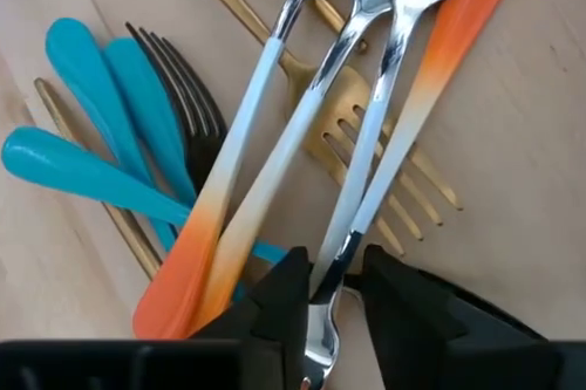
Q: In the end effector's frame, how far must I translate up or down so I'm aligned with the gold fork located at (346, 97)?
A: 43 mm up
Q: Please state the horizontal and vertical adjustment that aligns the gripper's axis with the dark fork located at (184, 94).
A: 48 mm left / 44 mm up
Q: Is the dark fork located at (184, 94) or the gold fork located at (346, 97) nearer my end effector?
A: the gold fork
